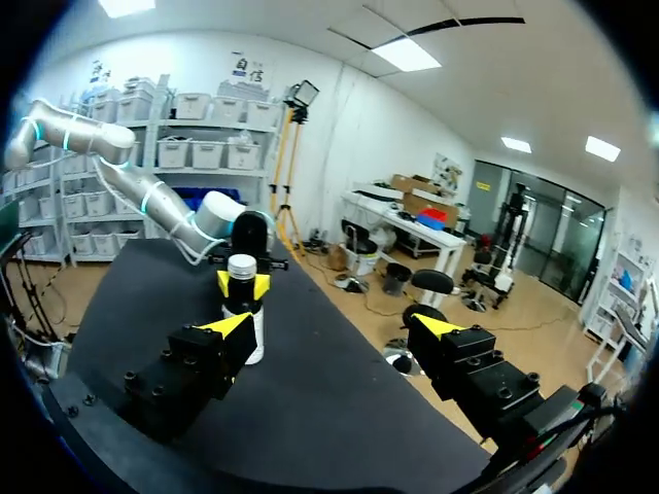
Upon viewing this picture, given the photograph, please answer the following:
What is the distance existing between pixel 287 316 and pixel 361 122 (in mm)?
2882

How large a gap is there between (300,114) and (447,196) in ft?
12.085

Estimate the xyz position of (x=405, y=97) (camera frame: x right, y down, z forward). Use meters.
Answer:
(1.154, -2.395, 2.827)

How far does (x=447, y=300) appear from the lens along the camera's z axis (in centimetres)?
219.1

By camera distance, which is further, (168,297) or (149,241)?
(149,241)

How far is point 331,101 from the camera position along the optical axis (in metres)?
2.326

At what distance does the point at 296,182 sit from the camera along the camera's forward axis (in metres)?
2.505

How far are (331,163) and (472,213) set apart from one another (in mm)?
4343

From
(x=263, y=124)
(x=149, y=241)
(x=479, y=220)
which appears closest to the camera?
(x=149, y=241)

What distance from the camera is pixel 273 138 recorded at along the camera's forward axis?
1.842 m

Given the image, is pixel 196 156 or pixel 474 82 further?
pixel 474 82

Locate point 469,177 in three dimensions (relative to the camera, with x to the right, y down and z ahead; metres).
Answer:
(3.484, -1.713, 4.665)

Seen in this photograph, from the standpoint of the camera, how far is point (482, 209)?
464.8 cm

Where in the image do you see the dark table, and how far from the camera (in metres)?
[330, 412], 0.270 metres

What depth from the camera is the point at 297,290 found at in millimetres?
597

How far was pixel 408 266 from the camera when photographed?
2.905 metres

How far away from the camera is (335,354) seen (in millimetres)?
399

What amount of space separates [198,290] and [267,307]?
0.194 metres
